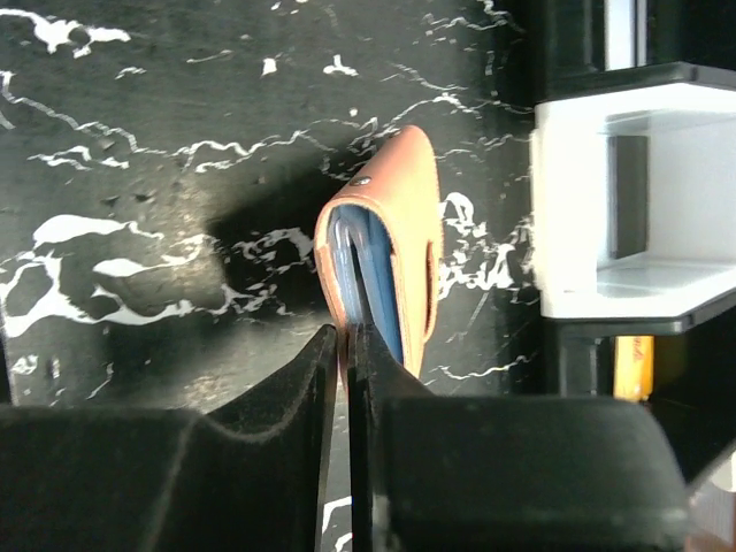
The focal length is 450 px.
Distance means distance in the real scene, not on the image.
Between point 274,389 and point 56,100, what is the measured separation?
130 millimetres

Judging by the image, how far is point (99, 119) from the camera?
15.4cm

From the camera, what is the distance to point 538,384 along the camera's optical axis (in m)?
0.307

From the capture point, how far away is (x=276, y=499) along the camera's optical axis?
6.3cm

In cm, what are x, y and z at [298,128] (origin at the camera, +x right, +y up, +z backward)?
(-3.0, 6.6, -19.5)

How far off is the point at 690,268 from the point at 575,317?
0.404 ft

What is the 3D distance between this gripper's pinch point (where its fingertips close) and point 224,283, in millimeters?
62

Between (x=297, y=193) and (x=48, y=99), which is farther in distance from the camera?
(x=297, y=193)

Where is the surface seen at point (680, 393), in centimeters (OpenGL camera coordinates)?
(25.7, -9.4, -36.9)

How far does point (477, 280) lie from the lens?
0.265 meters

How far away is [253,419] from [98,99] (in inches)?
5.45

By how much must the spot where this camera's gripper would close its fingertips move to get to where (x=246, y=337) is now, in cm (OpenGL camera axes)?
(-4.3, -0.7, -4.0)

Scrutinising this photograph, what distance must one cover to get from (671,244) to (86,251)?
15.31 inches

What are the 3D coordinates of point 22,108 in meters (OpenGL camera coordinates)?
(-0.110, 0.055, -0.142)

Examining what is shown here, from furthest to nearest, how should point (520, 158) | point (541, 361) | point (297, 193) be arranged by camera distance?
point (541, 361), point (520, 158), point (297, 193)

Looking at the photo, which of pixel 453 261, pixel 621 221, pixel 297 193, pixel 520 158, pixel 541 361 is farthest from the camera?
pixel 621 221

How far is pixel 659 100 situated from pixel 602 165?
0.321 ft

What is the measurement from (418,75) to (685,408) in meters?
0.336

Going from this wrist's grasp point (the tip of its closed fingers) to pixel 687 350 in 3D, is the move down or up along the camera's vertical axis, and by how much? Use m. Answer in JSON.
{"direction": "down", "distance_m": 0.040}

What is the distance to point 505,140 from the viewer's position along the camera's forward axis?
269 mm

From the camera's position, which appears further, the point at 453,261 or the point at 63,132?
the point at 453,261

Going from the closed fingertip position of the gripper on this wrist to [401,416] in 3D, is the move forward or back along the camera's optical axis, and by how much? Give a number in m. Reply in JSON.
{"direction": "back", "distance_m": 0.108}

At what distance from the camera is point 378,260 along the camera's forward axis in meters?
0.151

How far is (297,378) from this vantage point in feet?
0.310

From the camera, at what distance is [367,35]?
21.1cm

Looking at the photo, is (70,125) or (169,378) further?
(169,378)

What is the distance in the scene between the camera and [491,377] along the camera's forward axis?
0.915 ft
